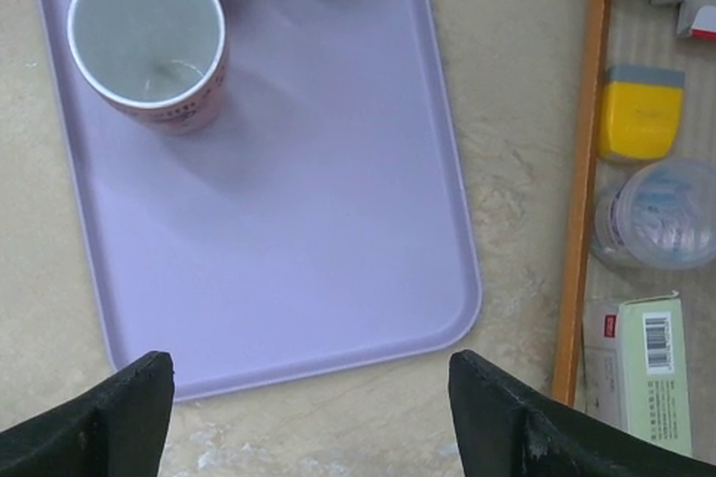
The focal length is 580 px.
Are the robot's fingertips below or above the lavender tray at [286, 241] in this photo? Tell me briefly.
The robot's fingertips appear below the lavender tray at [286, 241] in the photo.

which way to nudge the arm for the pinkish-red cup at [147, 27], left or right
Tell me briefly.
Easy: left.

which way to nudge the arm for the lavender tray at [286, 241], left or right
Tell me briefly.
Easy: left.

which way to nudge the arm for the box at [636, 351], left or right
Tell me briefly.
Easy: right.

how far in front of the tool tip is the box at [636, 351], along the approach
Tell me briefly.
Estimated 3.4 inches.

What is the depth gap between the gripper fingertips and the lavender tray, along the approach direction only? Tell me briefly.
About 6.3 inches, forward only.

